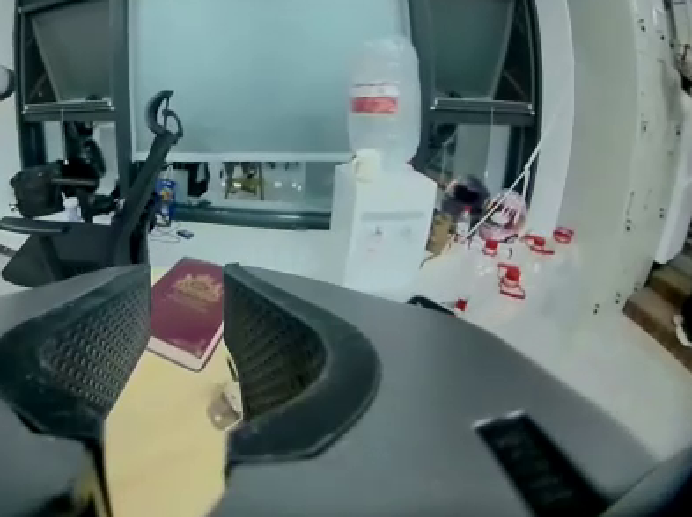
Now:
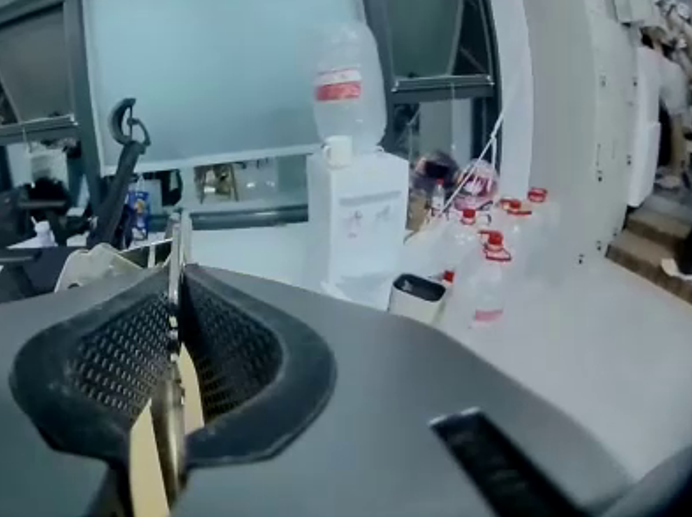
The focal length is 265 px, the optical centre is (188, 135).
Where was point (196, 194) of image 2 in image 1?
[222, 188]
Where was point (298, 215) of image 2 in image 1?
[321, 222]
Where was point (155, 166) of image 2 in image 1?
[185, 156]
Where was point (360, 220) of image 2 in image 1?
[380, 236]
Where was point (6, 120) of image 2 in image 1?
[45, 98]
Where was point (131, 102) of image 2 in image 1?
[168, 94]
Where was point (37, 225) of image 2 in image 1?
[66, 201]
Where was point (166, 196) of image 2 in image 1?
[192, 186]
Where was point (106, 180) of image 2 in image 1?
[136, 165]
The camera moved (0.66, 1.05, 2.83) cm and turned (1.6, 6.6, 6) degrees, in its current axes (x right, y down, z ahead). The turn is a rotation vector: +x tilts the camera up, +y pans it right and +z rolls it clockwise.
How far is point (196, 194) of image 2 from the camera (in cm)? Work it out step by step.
Match in image 1: (222, 188)
Lens distortion: small
Without the rotation = (222, 188) rotated by (-1.6, -6.6, -6) degrees = (197, 193)
Parallax in x = 197 - 196 = 1 px, too small to triangulate
Depth ≈ 162.6 cm
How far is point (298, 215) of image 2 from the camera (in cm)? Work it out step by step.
Match in image 1: (321, 222)
Lens distortion: too large to triangulate
Depth ≈ 145.1 cm
